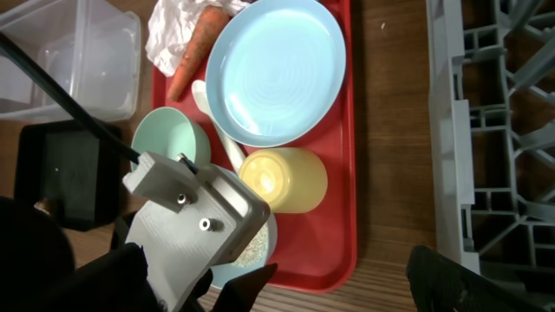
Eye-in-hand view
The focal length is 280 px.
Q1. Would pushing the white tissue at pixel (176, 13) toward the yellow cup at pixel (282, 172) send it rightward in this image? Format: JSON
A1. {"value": "yes"}

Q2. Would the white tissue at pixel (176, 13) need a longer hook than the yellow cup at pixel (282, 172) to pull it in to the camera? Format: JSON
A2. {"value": "yes"}

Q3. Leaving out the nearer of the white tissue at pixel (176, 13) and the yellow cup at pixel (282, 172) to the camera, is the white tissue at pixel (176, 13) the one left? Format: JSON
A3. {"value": "yes"}

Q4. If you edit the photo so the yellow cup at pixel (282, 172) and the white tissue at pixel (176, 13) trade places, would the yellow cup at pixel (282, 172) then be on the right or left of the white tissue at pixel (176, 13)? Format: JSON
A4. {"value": "left"}

